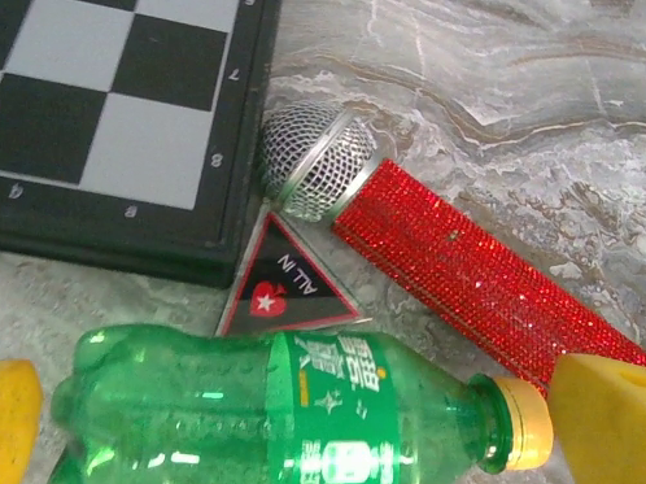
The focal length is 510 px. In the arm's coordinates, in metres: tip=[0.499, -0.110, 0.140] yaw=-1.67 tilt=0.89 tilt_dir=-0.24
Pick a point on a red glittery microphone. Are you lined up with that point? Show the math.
Red glittery microphone: pixel (326, 171)
Spot straight below the gripper: (257, 402)
Error right in the image ≈ 0.025 m
Error up in the image ≈ 0.081 m
Image right, in the arm's axes = (cos(yaw), sin(yaw)) = (cos(-1.67), sin(-1.67)) = (-0.099, -0.995)
Image up, in the arm's axes = (-sin(yaw), cos(yaw)) = (0.995, -0.099)
Move = error right × image right + error up × image up = 0.025 × (-0.099, -0.995) + 0.081 × (0.995, -0.099) = (0.078, -0.033) m
Goal = tip + move = (0.499, -0.110) + (0.078, -0.033) = (0.577, -0.143) m
Distance to move = √(0.078² + (-0.033)²) = 0.085 m
Lined up (within 0.02 m)? 0.085 ≥ 0.02, so no
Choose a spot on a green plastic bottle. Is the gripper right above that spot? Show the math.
Green plastic bottle: pixel (292, 418)
Spot straight below the gripper: (257, 402)
Error right in the image ≈ 0.009 m
Error up in the image ≈ -0.004 m
Image right, in the arm's axes = (cos(yaw), sin(yaw)) = (cos(-1.67), sin(-1.67)) = (-0.099, -0.995)
Image up, in the arm's axes = (-sin(yaw), cos(yaw)) = (0.995, -0.099)
Move = error right × image right + error up × image up = 0.009 × (-0.099, -0.995) + (-0.004) × (0.995, -0.099) = (-0.005, -0.009) m
Goal = tip + move = (0.499, -0.110) + (-0.005, -0.009) = (0.494, -0.119) m
Distance to move = √((-0.005)² + (-0.009)²) = 0.010 m
Lined up (within 0.02 m)? 0.010 < 0.02, so yes
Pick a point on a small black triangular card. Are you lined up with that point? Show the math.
Small black triangular card: pixel (283, 291)
Spot straight below the gripper: (257, 402)
Error right in the image ≈ 0.016 m
Error up in the image ≈ 0.046 m
Image right, in the arm's axes = (cos(yaw), sin(yaw)) = (cos(-1.67), sin(-1.67)) = (-0.099, -0.995)
Image up, in the arm's axes = (-sin(yaw), cos(yaw)) = (0.995, -0.099)
Move = error right × image right + error up × image up = 0.016 × (-0.099, -0.995) + 0.046 × (0.995, -0.099) = (0.044, -0.020) m
Goal = tip + move = (0.499, -0.110) + (0.044, -0.020) = (0.543, -0.130) m
Distance to move = √(0.044² + (-0.020)²) = 0.048 m
Lined up (within 0.02 m)? 0.048 ≥ 0.02, so no
